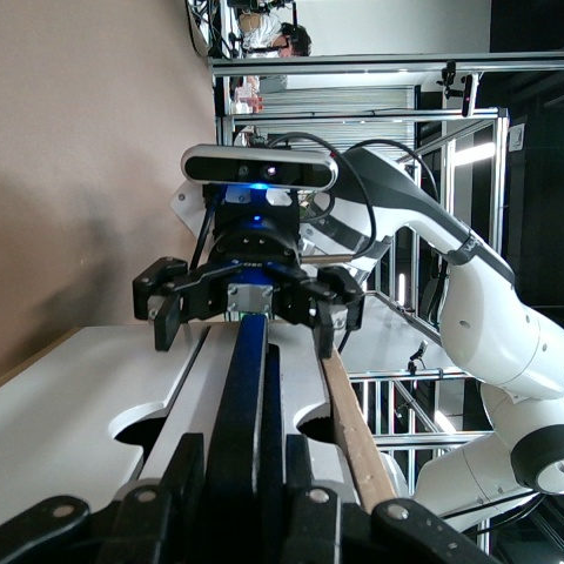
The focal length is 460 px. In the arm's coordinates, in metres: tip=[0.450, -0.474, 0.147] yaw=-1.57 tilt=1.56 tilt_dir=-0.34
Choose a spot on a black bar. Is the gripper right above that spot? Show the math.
Black bar: at (243, 410)
Where the gripper would land: (242, 459)
Offset right in the picture ≈ -0.019 m
Offset up in the picture ≈ 0.003 m
Picture right, in the arm's axes = (cos(yaw), sin(yaw)) = (cos(-1.57), sin(-1.57)) = (0.001, -1.000)
Picture up, in the arm's axes = (-sin(yaw), cos(yaw)) = (1.000, 0.001)
Move = offset right * picture right + offset up * picture up = -0.019 * (0.001, -1.000) + 0.003 * (1.000, 0.001) = (0.003, 0.019) m
New position = tip + move = (0.450, -0.474) + (0.003, 0.019) = (0.453, -0.455) m
Distance to move = sqrt(0.003^2 + 0.019^2) = 0.019 m
Lined up (within 0.02 m)? 0.019 < 0.02, so yes
